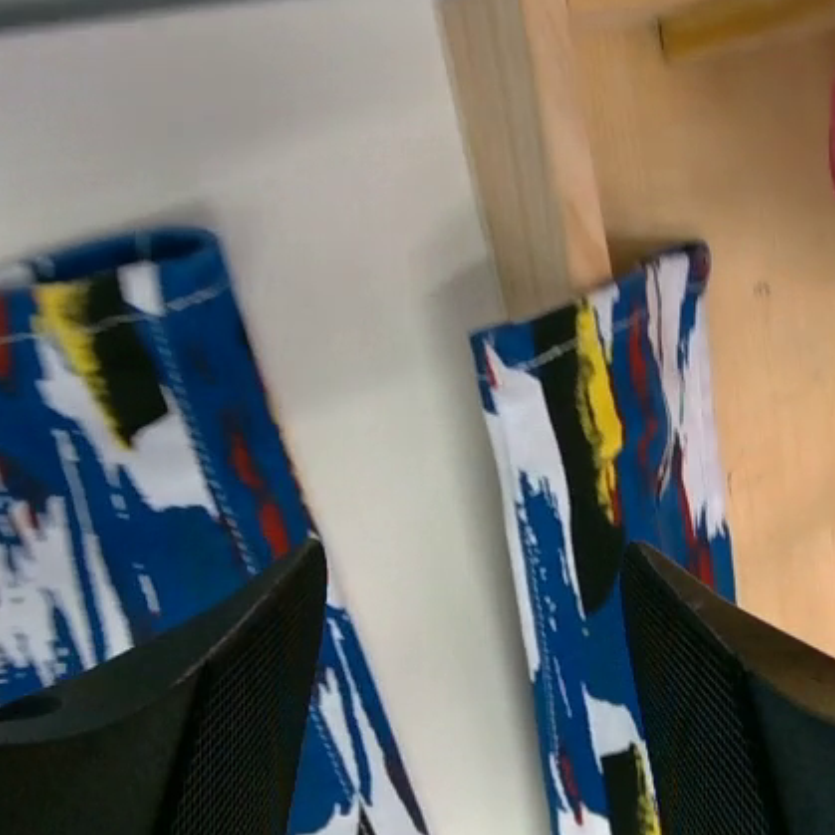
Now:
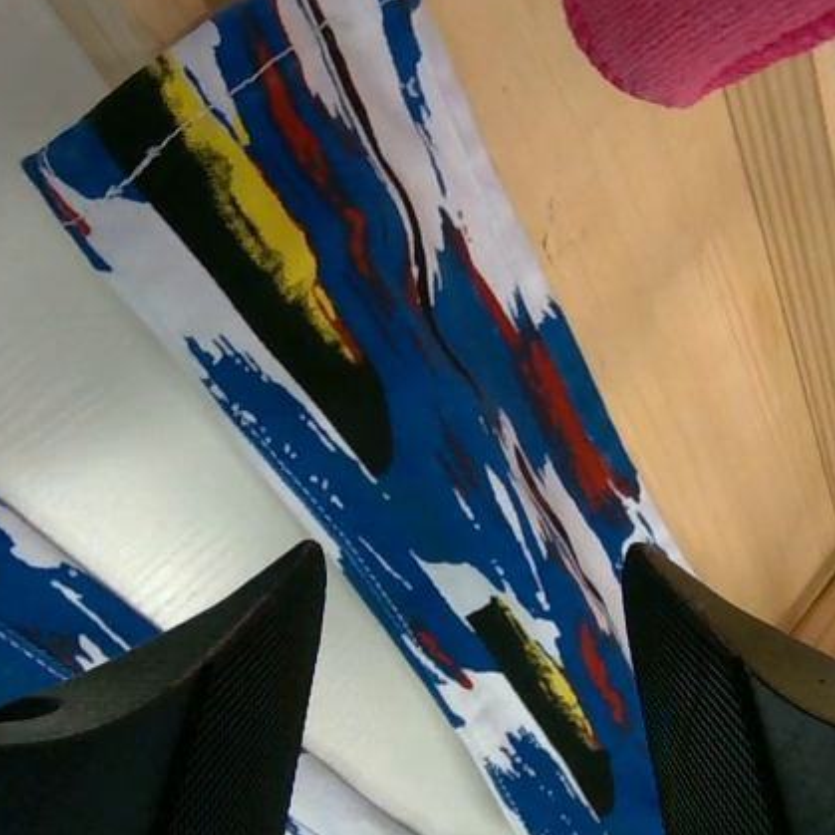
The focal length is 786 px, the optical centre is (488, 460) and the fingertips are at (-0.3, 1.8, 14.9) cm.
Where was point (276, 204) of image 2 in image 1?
[610, 402]
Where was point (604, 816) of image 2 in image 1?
out of view
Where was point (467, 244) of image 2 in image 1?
[683, 461]
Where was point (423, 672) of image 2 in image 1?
[552, 793]
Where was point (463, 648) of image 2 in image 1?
[587, 784]
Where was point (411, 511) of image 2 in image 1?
[597, 650]
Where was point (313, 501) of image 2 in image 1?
[540, 617]
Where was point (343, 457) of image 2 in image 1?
[571, 591]
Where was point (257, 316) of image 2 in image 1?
[571, 471]
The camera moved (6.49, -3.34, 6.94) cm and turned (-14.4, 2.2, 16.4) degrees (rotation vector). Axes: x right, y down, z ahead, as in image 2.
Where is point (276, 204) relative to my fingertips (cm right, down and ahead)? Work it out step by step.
Match in image 1: (610, 402)
Lens distortion: small
Without the rotation = (610, 402) rotated by (14.4, -2.2, -16.4) degrees = (534, 168)
Shift in x = 534 - 276 = 258 px
Pixels from centre = 534 - 488 = 46 px
Depth = (focal length * move right - pixels from centre * move ahead) / shift = (786 * 6.49 - 46 * 6.94) / 258 = (5101.14 - 319.24) / 258 = 4781.9 / 258 = 18.5 cm
Right of the camera = (x - centre x) * depth / focal length = (276 - 488) * 18.5 / 786 = -5.0 cm
Down from the camera = (y - centre y) * depth / focal length = (204 - 460) * 18.5 / 786 = -6.0 cm
From the fingertips = (right, down, depth) - fingertips = (-5.0, -6.0, 18.5) - (-0.3, 1.8, 14.9) = (-4.7, -7.8, 3.6) cm
Would closing now pinch that exact spot? no
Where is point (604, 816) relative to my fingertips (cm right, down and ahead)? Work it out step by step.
Match in image 1: out of view, so can't triangulate
Depth: about 35.4 cm
Right of the camera: about 5.3 cm
Down from the camera: about 16.2 cm
From the fingertips = (right, down, depth) - fingertips = (5.3, 16.2, 35.4) - (-0.3, 1.8, 14.9) = (5.6, 14.4, 20.5) cm
Would closing now pinch that exact spot? no
